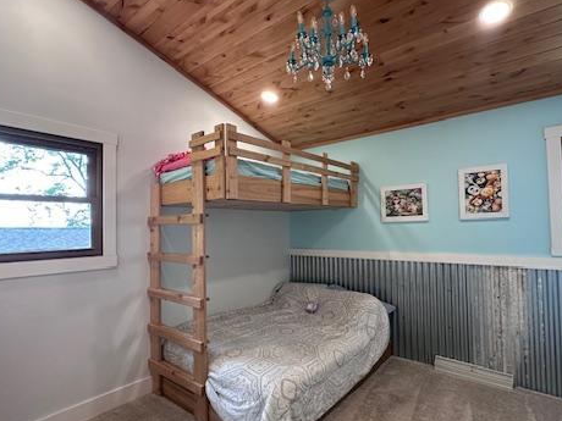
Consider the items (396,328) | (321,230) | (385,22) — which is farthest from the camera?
(321,230)

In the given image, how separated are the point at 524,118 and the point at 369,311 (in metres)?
2.19

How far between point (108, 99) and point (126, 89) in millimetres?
193

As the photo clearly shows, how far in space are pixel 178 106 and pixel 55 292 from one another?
1.91m

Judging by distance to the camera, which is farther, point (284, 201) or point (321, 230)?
point (321, 230)

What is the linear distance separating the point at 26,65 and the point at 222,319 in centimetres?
258

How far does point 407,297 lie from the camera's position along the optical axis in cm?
330

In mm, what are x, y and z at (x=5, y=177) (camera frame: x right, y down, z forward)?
(-1878, -221, 2163)

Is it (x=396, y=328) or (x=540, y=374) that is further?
(x=396, y=328)

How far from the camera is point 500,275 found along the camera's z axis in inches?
111

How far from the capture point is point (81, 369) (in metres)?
2.33

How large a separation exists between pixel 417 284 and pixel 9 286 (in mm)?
3424

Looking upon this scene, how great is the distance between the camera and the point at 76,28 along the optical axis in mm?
2482

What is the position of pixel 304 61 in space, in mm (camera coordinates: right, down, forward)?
(137, -854, 1835)

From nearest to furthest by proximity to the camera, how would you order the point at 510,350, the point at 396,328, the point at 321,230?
the point at 510,350 < the point at 396,328 < the point at 321,230

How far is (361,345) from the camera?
2.62m

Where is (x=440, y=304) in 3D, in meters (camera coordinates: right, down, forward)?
(1.58, 0.94, 3.10)

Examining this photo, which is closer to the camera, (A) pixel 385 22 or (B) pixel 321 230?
(A) pixel 385 22

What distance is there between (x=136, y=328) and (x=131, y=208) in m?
1.03

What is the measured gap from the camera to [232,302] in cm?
352

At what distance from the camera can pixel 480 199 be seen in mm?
2930

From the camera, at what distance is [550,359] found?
2553 mm

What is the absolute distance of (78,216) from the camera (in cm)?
247
